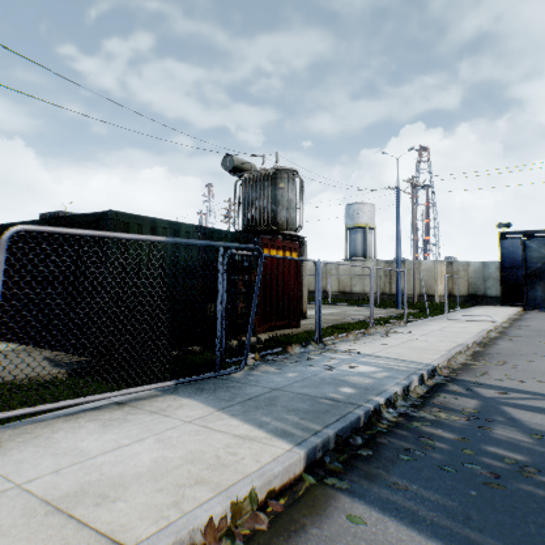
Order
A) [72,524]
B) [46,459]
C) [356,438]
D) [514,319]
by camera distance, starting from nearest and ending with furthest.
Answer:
[72,524] < [46,459] < [356,438] < [514,319]

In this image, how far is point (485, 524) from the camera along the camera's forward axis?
11.0 ft

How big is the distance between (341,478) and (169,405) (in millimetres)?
2472

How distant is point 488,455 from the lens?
15.3 ft

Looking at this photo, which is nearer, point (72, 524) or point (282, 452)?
point (72, 524)

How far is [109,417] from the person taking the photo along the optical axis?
503cm

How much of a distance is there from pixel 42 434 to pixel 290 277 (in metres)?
10.5

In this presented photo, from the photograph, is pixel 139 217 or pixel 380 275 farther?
pixel 380 275

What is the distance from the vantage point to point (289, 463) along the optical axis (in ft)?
12.9

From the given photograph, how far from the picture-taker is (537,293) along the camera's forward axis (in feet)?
108

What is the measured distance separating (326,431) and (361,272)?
33733 mm

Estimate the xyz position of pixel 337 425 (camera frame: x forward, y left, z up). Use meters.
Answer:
(4.92, -0.75, -1.72)

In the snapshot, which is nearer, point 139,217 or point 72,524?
point 72,524

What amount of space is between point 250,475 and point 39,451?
202cm

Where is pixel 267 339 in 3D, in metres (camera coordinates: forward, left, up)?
(12.57, 0.15, -1.93)

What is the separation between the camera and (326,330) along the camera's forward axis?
14023 mm

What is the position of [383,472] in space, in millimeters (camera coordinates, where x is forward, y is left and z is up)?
(4210, -1078, -1917)

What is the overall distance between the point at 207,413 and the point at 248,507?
77.1 inches

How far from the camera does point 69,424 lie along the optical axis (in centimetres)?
479

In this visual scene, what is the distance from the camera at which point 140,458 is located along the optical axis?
3.94m

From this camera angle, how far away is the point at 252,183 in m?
18.5

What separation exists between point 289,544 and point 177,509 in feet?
2.70

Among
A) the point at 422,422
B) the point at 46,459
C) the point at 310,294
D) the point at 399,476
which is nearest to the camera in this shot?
the point at 46,459
